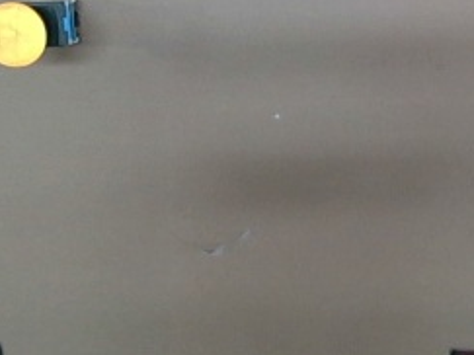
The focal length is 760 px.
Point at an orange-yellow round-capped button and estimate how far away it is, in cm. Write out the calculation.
Location: (12, 32)
Edges: (14, 2), (14, 67)
Size in pixels = 67 − 2 = 65 px
Actual size ≈ 3.8 cm
Distance from the camera = focal length × actual size ÷ size in pixels = 760 × 3.8 ÷ 65 = 44.4 cm
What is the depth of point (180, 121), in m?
0.54
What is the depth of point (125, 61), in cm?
52.7
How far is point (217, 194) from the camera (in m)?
0.55
